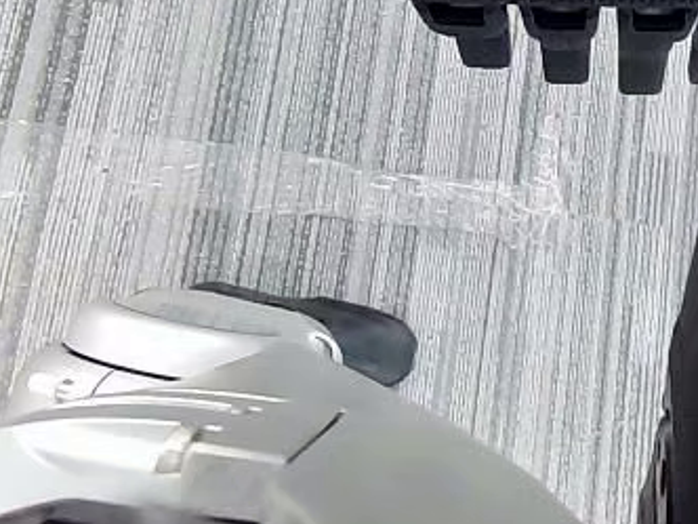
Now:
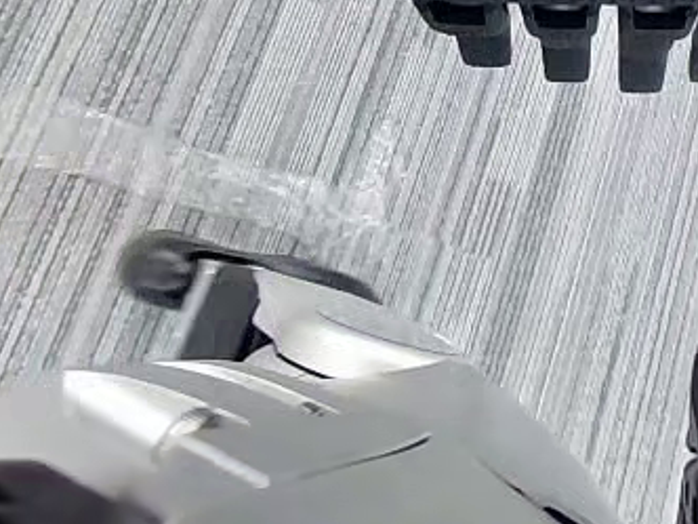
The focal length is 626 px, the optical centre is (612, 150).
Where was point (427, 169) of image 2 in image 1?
[582, 158]
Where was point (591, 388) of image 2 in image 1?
out of view
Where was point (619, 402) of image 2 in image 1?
out of view
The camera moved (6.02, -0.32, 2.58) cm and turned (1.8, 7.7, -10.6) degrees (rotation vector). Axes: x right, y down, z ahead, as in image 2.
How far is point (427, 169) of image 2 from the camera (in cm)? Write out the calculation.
In image 1: (582, 158)
Lens distortion: small
Without the rotation = (582, 158) rotated by (-1.8, -7.7, 10.6) degrees = (494, 164)
Parallax in x = 494 − 427 = 67 px
Pixels from centre = 494 − 612 = -118 px
Depth = (focal length × move right − pixels from centre × move ahead) ÷ parallax = (626 × 6.02 − (-118) × 2.58) ÷ 67 = (3768.52 − (-304.44)) ÷ 67 = 4072.96 ÷ 67 = 60.8 cm
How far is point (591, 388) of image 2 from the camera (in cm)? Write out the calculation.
In image 1: out of view, so can't triangulate
Depth by eye ≈ 65.3 cm
